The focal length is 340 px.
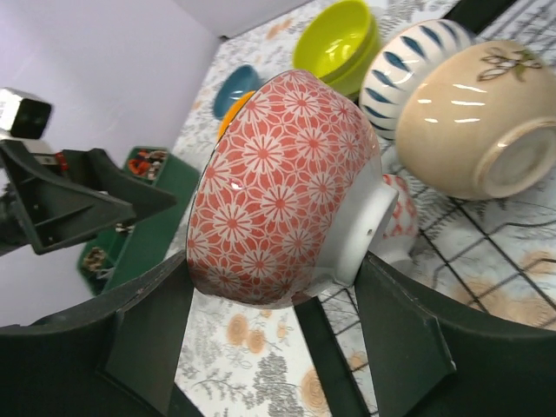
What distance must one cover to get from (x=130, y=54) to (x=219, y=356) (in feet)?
2.32

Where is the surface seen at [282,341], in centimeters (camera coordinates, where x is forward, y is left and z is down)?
(39.2, -0.5, 14.9)

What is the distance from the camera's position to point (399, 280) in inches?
4.11

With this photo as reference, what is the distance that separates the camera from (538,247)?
25.9 centimetres

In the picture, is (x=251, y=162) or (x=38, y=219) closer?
(x=251, y=162)

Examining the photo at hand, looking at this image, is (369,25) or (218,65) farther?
(218,65)

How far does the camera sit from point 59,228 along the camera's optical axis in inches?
11.60

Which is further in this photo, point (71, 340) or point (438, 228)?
point (438, 228)

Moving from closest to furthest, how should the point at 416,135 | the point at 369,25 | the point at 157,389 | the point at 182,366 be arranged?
the point at 157,389 → the point at 416,135 → the point at 369,25 → the point at 182,366

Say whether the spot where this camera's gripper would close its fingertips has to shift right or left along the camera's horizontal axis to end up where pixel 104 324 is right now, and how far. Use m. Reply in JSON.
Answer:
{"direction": "left", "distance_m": 0.035}

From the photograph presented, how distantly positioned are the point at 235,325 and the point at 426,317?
40.9 centimetres

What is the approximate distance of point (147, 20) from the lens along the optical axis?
0.81m

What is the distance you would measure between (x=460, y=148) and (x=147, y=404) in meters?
0.22

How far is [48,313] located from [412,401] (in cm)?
88.0

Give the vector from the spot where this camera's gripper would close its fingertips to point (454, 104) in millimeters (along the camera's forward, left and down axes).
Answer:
(68, -115, -88)

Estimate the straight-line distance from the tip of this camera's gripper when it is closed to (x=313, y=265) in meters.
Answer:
0.03

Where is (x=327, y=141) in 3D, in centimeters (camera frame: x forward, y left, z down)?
(11.9, -1.7, -2.5)

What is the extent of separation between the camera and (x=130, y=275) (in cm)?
61.6

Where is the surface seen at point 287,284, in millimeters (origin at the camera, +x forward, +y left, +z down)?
(128, -4, 27)

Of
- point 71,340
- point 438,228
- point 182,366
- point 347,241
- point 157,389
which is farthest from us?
point 182,366

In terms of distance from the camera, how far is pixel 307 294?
0.14 meters

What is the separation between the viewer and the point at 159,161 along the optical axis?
692mm

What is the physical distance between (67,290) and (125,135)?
0.38 metres

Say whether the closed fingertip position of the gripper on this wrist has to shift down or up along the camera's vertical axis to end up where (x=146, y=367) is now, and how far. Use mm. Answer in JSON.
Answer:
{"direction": "down", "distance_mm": 23}

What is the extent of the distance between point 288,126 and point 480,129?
0.15 m

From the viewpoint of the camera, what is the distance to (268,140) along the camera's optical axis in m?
0.11

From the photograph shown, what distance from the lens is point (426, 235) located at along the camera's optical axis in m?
0.32
